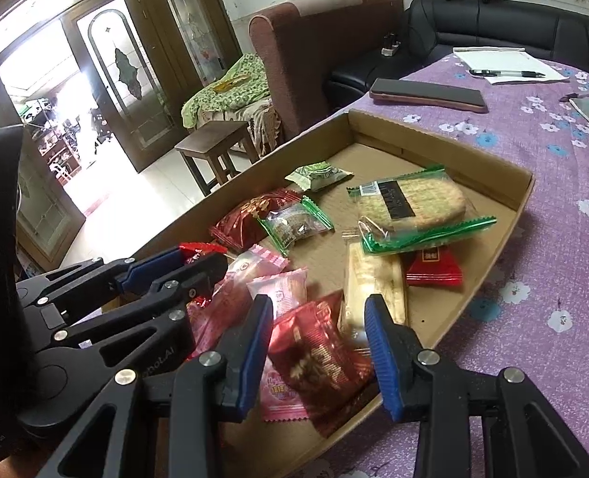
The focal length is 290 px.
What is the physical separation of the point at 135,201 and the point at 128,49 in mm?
1521

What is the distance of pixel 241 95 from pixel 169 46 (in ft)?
5.053

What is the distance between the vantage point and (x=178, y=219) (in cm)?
24.0

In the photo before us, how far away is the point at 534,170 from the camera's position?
0.200 meters

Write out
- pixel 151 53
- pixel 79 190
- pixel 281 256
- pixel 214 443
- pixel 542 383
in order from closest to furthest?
pixel 214 443 → pixel 542 383 → pixel 281 256 → pixel 151 53 → pixel 79 190

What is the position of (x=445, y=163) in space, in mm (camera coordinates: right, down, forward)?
(129, -64, 220)

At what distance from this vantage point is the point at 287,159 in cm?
27.6

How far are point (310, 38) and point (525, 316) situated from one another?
133.9cm

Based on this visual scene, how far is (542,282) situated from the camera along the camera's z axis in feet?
0.456

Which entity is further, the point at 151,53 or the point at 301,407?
the point at 151,53

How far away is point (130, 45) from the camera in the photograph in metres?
2.027

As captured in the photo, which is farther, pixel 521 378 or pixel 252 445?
pixel 252 445

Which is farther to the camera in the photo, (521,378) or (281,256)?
(281,256)

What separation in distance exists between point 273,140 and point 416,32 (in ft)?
3.246

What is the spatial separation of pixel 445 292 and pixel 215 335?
5.82 inches

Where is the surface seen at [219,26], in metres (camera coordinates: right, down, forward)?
(-0.871, -2.291, 2.487)

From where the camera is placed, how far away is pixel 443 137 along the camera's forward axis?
21.0cm

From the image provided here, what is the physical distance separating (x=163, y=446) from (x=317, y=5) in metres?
1.480

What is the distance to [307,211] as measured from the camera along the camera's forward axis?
22.7cm

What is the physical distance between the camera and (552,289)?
133 mm

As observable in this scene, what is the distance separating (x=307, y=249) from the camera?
219mm

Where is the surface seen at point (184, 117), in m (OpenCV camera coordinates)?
(-0.971, -1.033, 2.242)

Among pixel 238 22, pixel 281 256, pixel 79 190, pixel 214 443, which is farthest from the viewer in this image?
pixel 79 190
